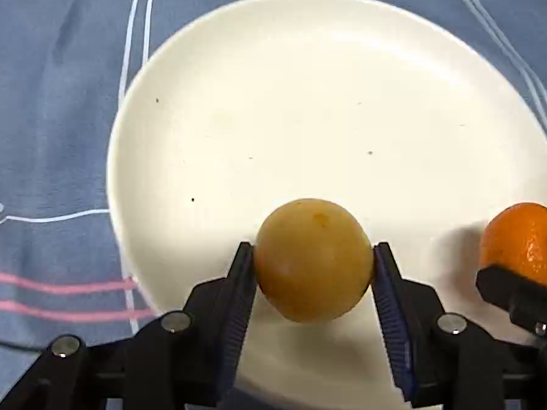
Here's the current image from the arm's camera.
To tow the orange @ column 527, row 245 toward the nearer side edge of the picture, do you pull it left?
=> No.
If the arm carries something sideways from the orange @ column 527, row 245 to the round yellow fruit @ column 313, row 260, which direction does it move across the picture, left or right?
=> Left.
